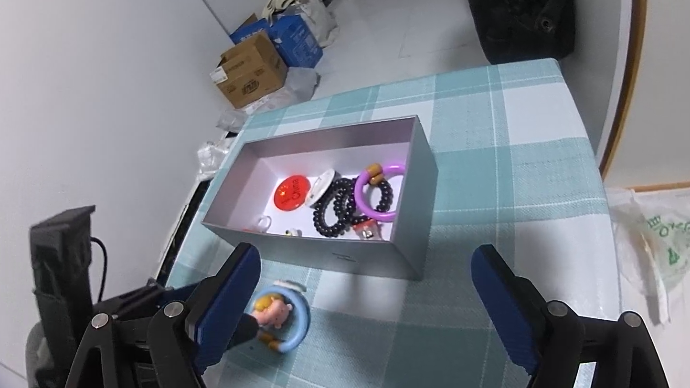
the red badge @ (289, 195) aperture needed (inches): 1.6
the red badge @ (289, 195) z distance from camera (inches): 11.3
the box @ (348, 150) distance from lens (inches): 9.8
